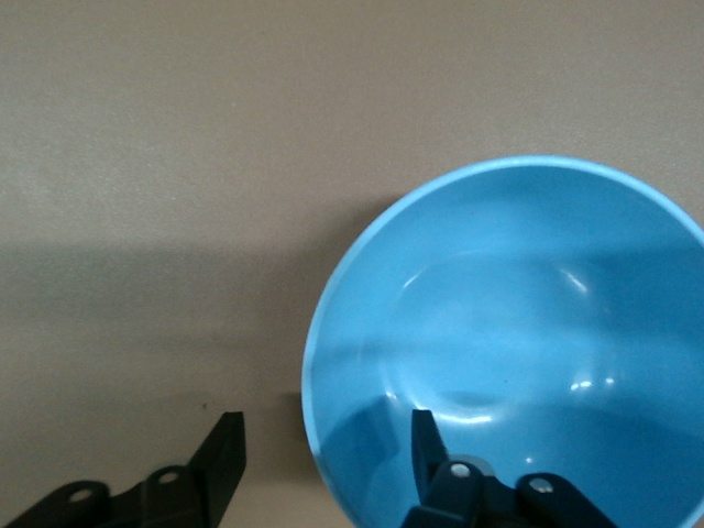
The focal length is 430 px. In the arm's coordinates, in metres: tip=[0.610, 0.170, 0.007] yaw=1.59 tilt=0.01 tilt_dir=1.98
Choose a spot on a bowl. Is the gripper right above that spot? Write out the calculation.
Bowl: pixel (518, 329)
Spot straight below the gripper: (328, 429)
Error right in the picture ≈ 0.078 m
Error up in the picture ≈ 0.035 m
Picture right, in the arm's axes = (cos(yaw), sin(yaw)) = (cos(1.59), sin(1.59)) = (-0.019, 1.000)
Picture up, in the arm's axes = (-sin(yaw), cos(yaw)) = (-1.000, -0.019)
Move = error right * picture right + error up * picture up = 0.078 * (-0.019, 1.000) + 0.035 * (-1.000, -0.019) = (-0.036, 0.077) m
Target = tip + move = (0.610, 0.170) + (-0.036, 0.077) = (0.574, 0.247) m
Length of the move = sqrt((-0.036)^2 + 0.077^2) = 0.085 m
Lined up (within 0.02 m)? 0.085 >= 0.02, so no
